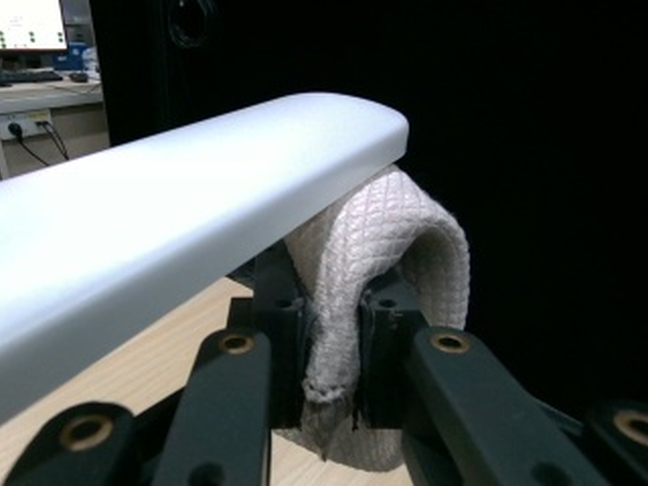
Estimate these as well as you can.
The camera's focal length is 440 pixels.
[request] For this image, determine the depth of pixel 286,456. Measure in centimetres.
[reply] around 37.7 centimetres
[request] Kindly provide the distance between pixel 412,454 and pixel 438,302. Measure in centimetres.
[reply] around 4.6 centimetres
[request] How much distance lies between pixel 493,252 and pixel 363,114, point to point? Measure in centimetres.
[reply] around 104.9 centimetres
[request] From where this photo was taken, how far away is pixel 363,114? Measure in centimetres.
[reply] around 10.4 centimetres
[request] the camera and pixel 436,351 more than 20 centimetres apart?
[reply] no
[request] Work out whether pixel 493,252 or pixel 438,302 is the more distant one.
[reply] pixel 493,252
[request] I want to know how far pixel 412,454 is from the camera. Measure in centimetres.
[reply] around 7.5 centimetres
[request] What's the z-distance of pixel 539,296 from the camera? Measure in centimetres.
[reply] around 105.7 centimetres
